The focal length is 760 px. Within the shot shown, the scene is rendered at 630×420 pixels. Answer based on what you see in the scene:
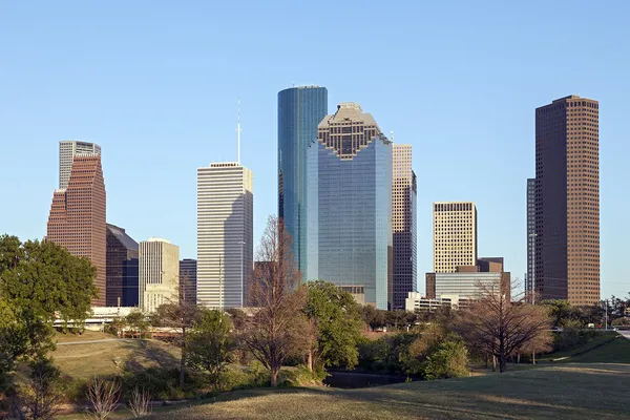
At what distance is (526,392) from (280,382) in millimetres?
35366

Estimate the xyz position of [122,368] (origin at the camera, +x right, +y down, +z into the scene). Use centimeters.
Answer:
(-1942, 1593, 7681)

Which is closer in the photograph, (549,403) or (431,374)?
(549,403)

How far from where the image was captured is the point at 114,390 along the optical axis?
63.0m

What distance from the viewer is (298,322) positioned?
60.8 m

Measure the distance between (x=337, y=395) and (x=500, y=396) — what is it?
848 centimetres

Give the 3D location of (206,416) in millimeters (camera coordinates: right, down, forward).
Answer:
(-4518, 8577, 31672)

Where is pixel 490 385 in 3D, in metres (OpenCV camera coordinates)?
(10.14, 10.14, 43.91)

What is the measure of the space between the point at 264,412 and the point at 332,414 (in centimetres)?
324

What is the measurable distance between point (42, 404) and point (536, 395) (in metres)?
29.3

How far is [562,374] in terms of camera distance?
51438 mm

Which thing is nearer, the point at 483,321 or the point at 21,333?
the point at 21,333

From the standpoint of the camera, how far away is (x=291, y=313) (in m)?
57.9

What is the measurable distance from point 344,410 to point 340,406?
1335 millimetres

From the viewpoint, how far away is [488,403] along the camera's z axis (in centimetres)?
3500

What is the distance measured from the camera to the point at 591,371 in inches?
2146

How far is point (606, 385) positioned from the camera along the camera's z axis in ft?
142

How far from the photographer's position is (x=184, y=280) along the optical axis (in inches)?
2709

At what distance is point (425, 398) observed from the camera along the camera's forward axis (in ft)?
124

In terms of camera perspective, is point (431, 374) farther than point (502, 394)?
Yes

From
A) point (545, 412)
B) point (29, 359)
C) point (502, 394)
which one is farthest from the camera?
point (29, 359)

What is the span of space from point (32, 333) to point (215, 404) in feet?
70.9

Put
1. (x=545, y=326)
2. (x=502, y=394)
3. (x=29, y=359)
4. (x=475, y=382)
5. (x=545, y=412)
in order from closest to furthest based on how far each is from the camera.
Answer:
(x=545, y=412) < (x=502, y=394) < (x=475, y=382) < (x=29, y=359) < (x=545, y=326)
